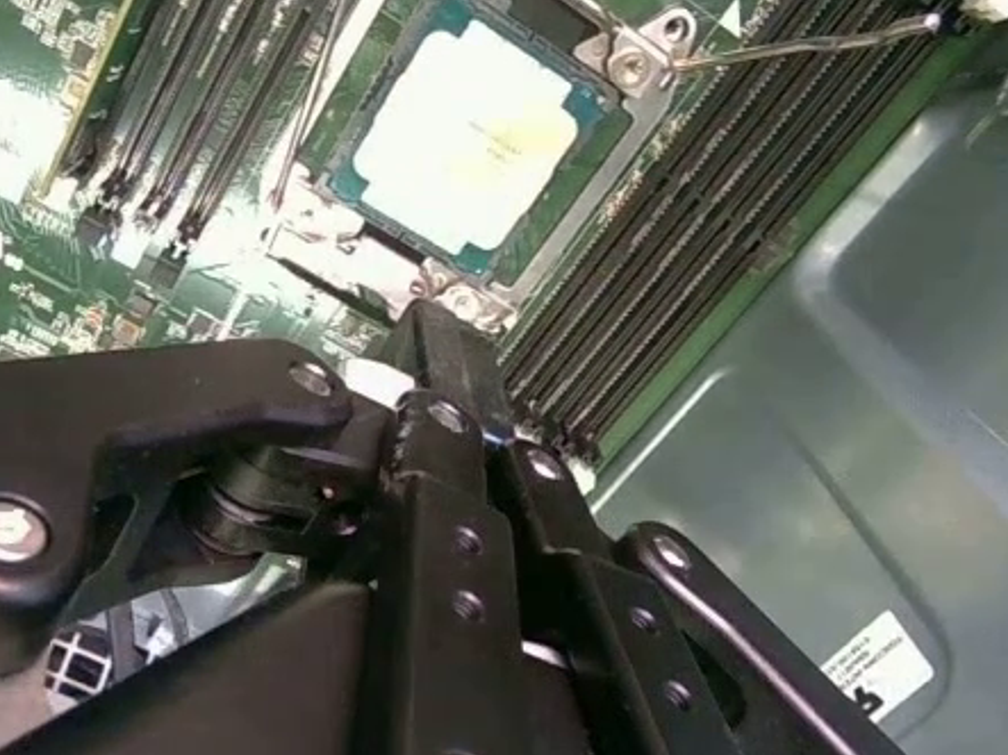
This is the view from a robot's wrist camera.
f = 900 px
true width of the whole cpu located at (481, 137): 5.7 centimetres.
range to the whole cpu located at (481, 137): 21.6 centimetres.
